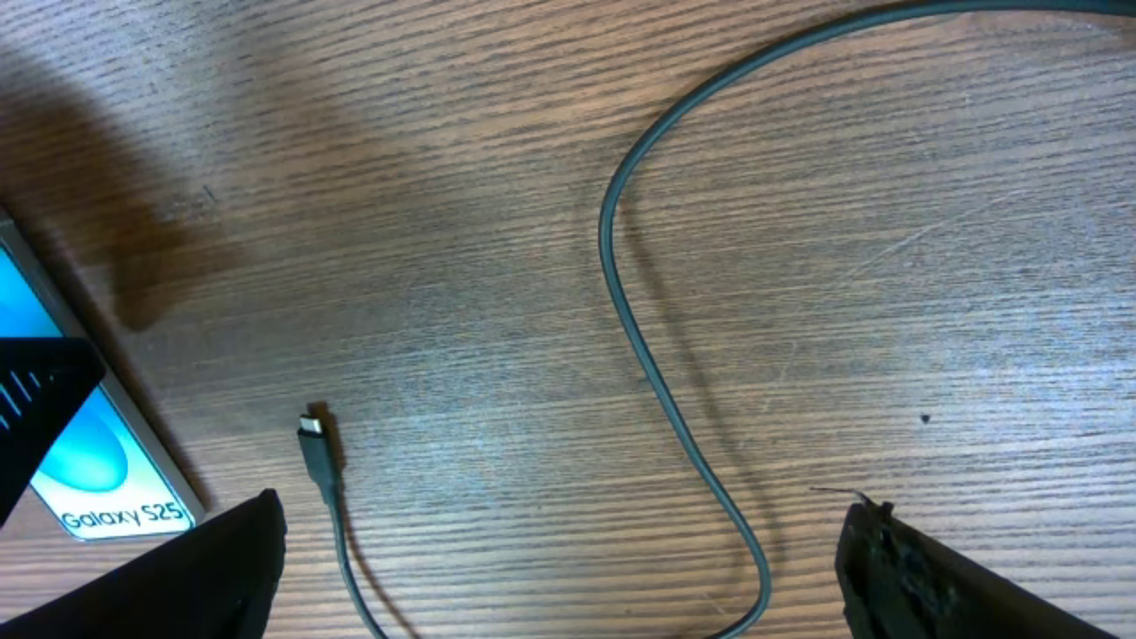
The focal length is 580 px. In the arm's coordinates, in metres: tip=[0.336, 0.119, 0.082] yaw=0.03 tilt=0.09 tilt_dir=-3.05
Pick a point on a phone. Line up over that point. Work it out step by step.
Phone: pixel (109, 481)
Where the gripper would land: (591, 304)
Gap right in the image ~ -0.193 m
Gap up in the image ~ -0.087 m
Image right, in the arm's axes = (cos(yaw), sin(yaw)) = (cos(0.03), sin(0.03)) = (1.000, 0.030)
Image up, in the arm's axes = (-sin(yaw), cos(yaw)) = (-0.030, 1.000)
Move = gap right * image right + gap up * image up = -0.193 * (1.000, 0.030) + (-0.087) * (-0.030, 1.000) = (-0.190, -0.093) m
New position = tip + move = (0.336, 0.119) + (-0.190, -0.093) = (0.146, 0.026) m
Distance to move = sqrt((-0.190)**2 + (-0.093)**2) = 0.212 m
Lined up already (within 0.02 m)? 0.212 >= 0.02, so no
